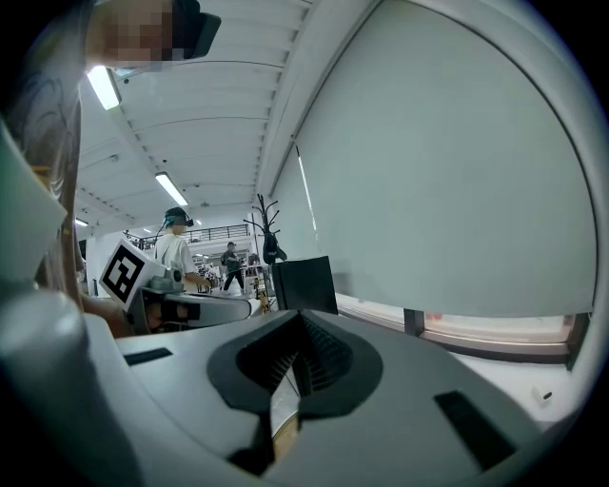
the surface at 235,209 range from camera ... 4.231 m
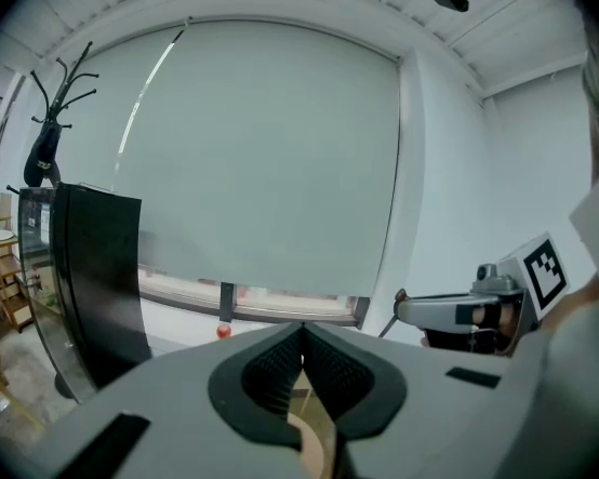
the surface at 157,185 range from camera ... 0.747 m
